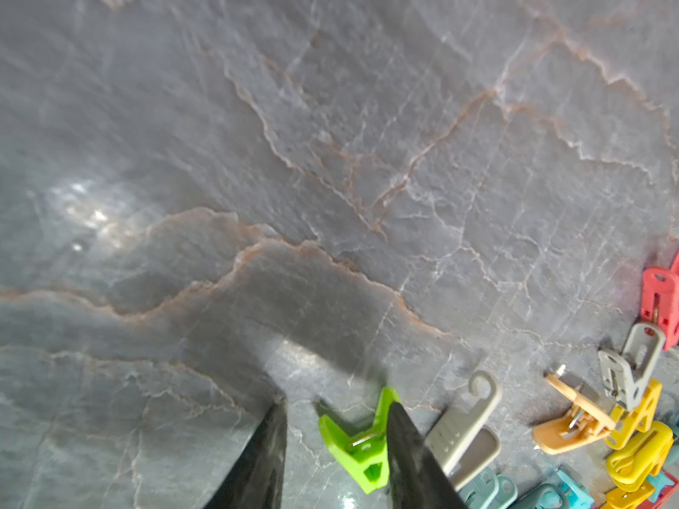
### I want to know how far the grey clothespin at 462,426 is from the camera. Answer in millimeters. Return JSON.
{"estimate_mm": 119}

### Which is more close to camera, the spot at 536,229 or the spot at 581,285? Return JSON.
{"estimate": "spot at 536,229"}

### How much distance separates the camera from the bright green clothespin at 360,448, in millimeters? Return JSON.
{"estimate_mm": 98}

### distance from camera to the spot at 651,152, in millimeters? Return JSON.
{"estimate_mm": 109}

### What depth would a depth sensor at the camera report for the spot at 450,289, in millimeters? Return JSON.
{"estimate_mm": 97}

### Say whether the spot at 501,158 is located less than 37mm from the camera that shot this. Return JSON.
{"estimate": false}

